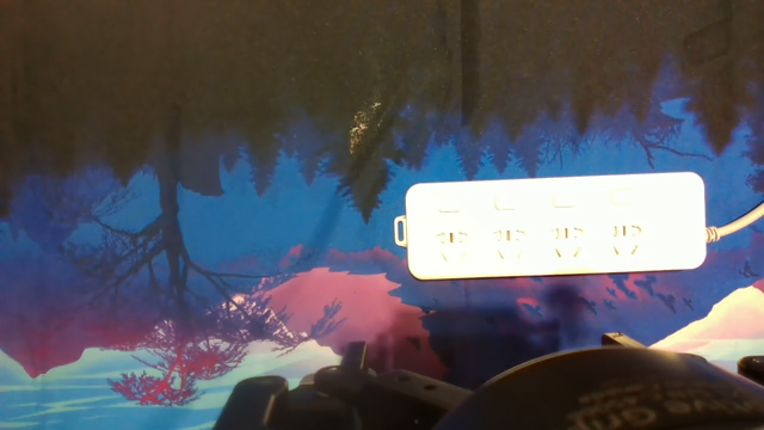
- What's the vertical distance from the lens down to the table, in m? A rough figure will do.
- 0.42 m.
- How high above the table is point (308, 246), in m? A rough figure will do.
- 0.00 m.
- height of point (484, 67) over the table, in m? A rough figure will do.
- 0.00 m.
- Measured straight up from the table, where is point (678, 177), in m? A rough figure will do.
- 0.02 m.
